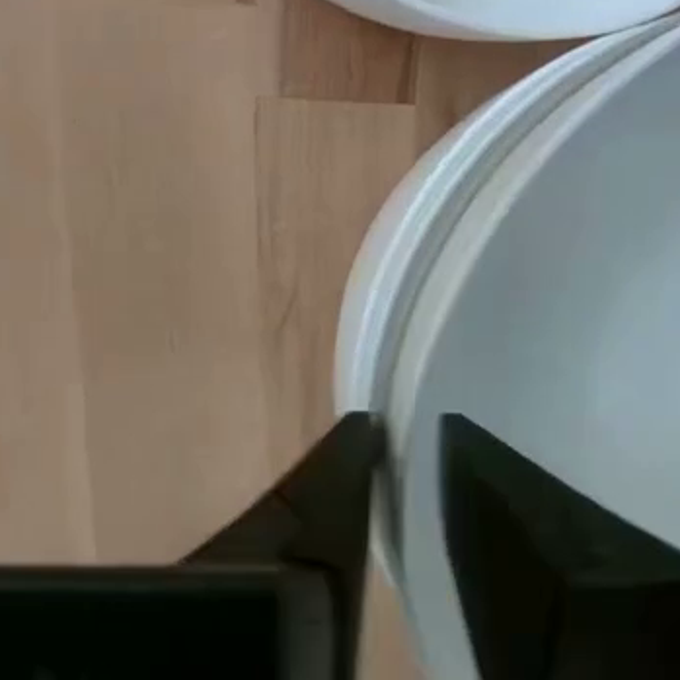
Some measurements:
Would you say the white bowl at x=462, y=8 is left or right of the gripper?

right

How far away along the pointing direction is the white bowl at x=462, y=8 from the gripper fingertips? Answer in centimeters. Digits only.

8.3

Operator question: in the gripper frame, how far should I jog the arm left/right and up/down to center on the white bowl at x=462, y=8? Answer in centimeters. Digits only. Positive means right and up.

(1.7, 7.9)

